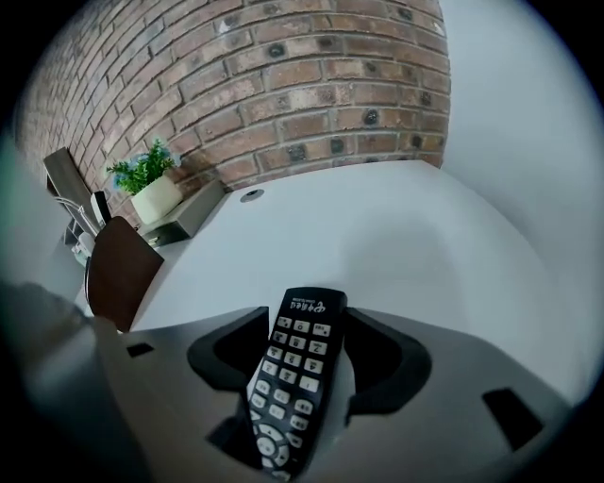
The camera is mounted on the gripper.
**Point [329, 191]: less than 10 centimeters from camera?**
no

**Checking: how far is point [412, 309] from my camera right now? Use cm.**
About 10 centimeters from the camera.

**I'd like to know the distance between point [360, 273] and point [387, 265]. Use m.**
~0.03 meters

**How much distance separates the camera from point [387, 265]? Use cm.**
Approximately 13 centimeters.

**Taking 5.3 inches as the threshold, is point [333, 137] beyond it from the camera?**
yes

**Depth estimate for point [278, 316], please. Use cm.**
Roughly 10 centimeters.

